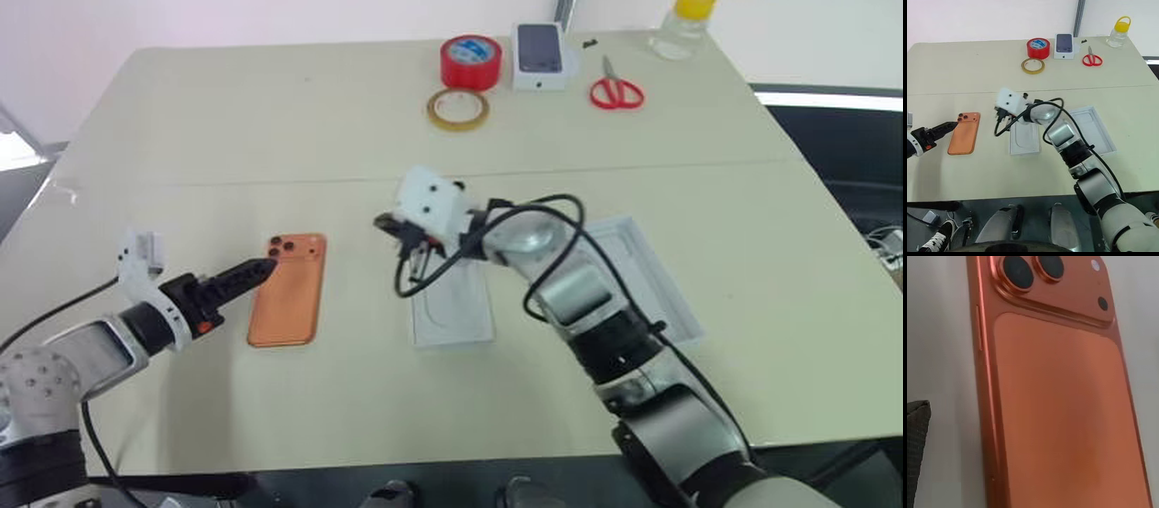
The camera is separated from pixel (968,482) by 109 mm.
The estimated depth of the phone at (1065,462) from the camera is 126 mm.
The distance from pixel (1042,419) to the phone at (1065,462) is 17 mm.
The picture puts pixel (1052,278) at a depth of 146 mm.
